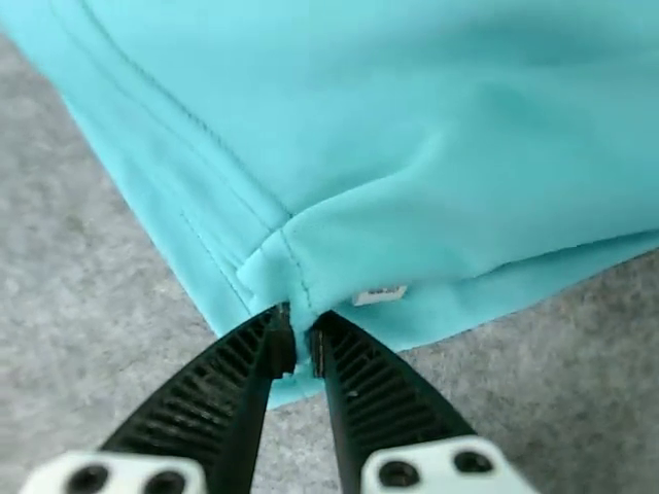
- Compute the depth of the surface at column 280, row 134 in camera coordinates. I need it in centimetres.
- about 12.4 centimetres
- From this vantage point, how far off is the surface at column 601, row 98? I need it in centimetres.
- about 11.4 centimetres
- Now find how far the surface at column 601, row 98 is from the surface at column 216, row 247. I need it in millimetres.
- about 106 millimetres
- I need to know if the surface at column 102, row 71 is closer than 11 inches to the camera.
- yes
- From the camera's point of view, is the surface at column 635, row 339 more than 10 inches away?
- no
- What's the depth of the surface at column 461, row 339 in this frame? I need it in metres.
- about 0.140 metres
